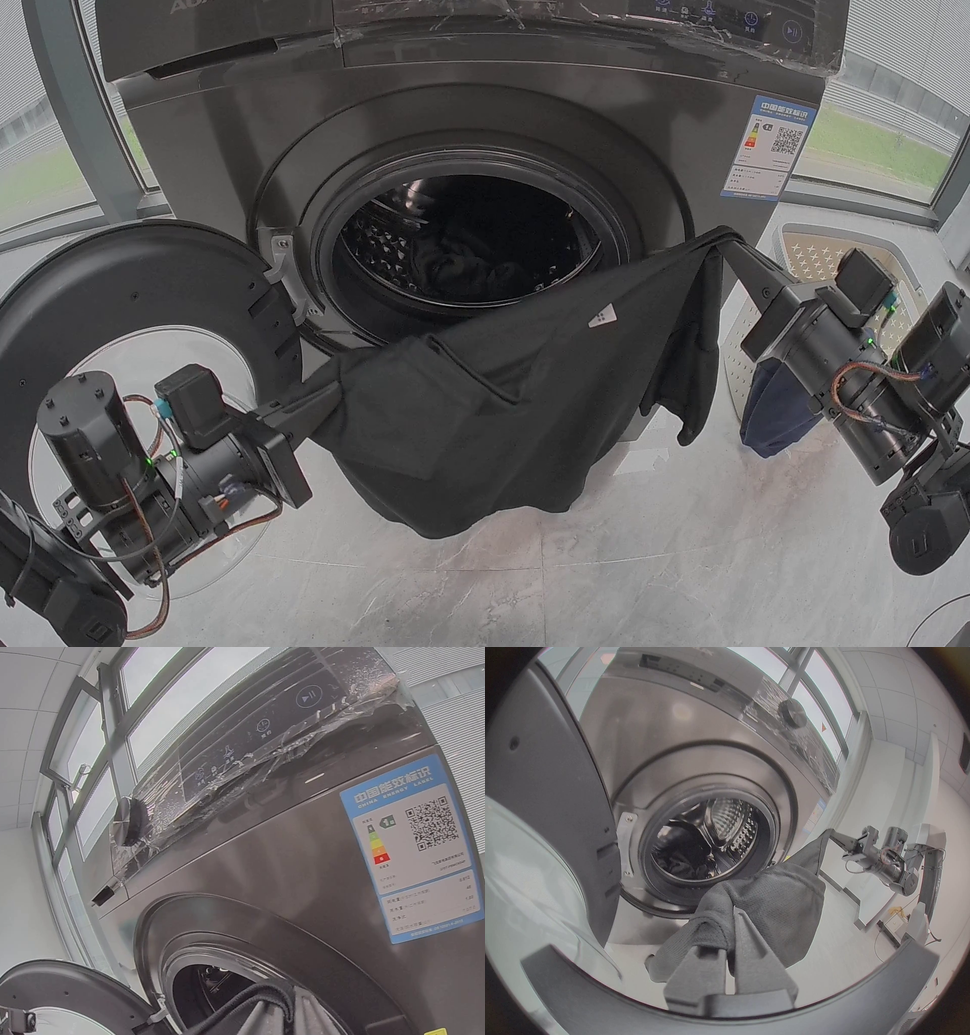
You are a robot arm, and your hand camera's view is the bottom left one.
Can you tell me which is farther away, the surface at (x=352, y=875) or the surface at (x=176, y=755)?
The surface at (x=176, y=755).
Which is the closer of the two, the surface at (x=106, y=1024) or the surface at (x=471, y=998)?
The surface at (x=471, y=998).
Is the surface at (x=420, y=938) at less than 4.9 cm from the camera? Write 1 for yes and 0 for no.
0
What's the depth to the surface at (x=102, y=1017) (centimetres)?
29.3 cm.
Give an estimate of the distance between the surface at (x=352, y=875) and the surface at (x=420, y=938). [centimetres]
6.3 cm.
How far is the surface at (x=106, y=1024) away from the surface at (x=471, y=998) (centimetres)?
51.2 cm.
